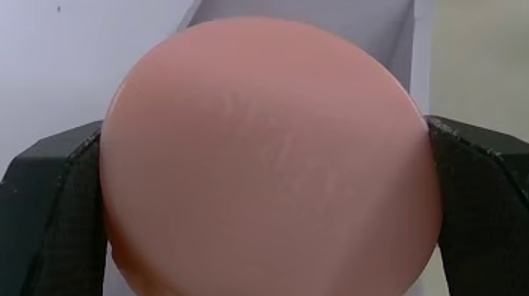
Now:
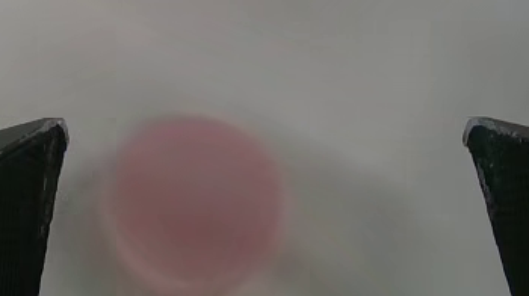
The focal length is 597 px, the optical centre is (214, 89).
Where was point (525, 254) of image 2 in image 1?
on the gripper
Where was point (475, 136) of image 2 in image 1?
on the gripper
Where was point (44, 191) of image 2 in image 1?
on the gripper
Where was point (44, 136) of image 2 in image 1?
on the gripper
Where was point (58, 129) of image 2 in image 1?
on the gripper
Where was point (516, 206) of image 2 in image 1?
on the gripper
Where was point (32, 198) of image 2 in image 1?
on the gripper
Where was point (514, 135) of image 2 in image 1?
on the gripper
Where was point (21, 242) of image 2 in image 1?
on the gripper
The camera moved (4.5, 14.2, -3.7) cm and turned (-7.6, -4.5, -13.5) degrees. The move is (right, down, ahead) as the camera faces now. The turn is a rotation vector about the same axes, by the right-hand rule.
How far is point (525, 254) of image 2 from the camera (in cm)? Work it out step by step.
Same point in image 1: it moves with the camera, so can't triangulate
Depth ≈ 8.4 cm
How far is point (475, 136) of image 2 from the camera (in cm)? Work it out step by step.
Same point in image 1: it moves with the camera, so can't triangulate
Depth ≈ 10.0 cm
